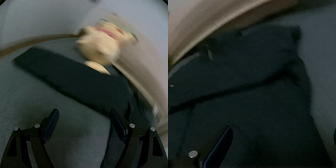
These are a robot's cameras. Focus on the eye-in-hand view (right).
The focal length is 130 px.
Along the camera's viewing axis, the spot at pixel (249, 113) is 5.8 in out.
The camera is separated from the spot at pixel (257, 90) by 6.7 in.
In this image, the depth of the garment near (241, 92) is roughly 7.1 in.
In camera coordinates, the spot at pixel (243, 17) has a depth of 22.4 in.
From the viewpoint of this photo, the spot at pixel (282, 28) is 11.0 in away.
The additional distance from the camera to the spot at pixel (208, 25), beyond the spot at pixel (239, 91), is 14.9 in.
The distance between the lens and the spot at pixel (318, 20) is 12.6 in.
